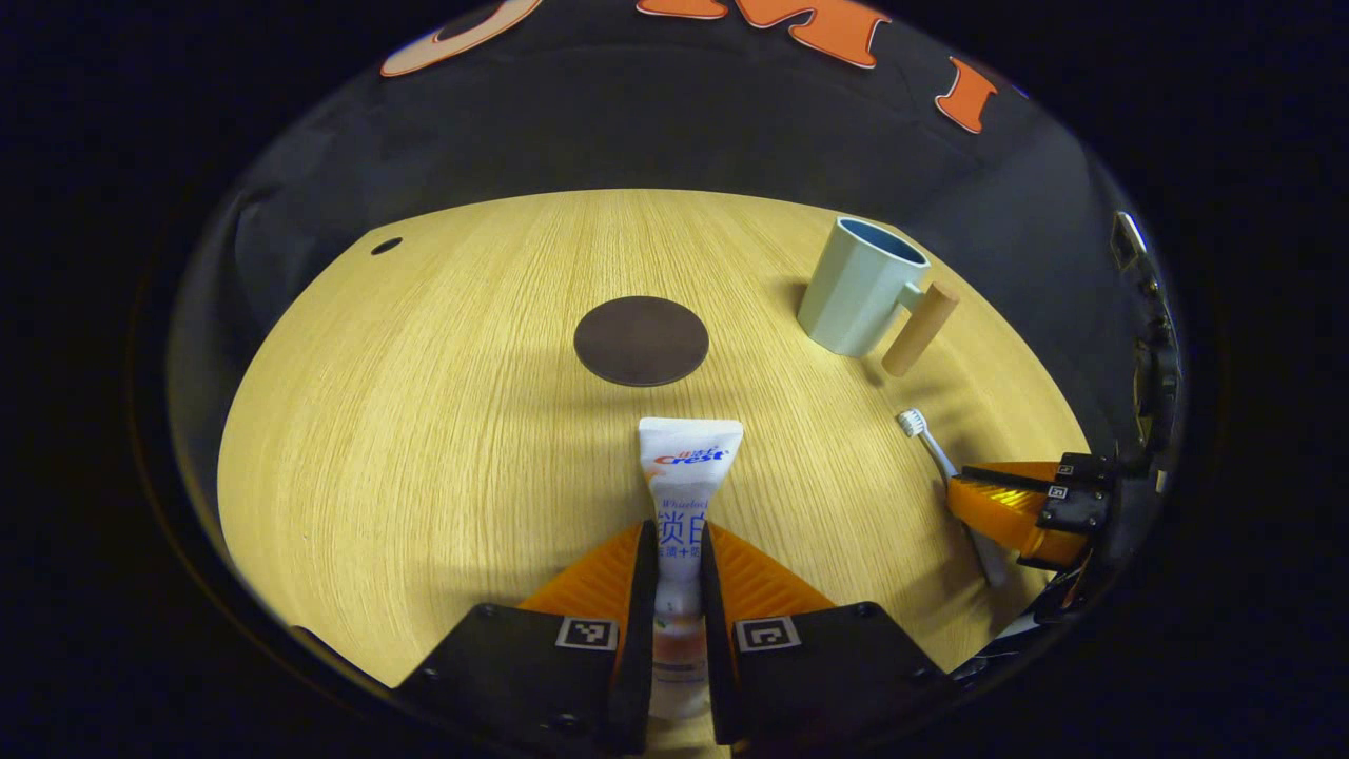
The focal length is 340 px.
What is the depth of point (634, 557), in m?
0.11
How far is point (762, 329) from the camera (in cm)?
25.1
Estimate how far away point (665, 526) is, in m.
0.12
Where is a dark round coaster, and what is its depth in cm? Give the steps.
Pixel: (639, 333)
Edges: (574, 341), (708, 341)
Size in the image = 708 − 574 = 134 px
True size ≈ 9.2 cm
Distance = focal length × true size ÷ size in the image = 340 × 9.2 ÷ 134 = 23.3 cm
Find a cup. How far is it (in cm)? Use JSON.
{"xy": [873, 265], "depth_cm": 18.1}
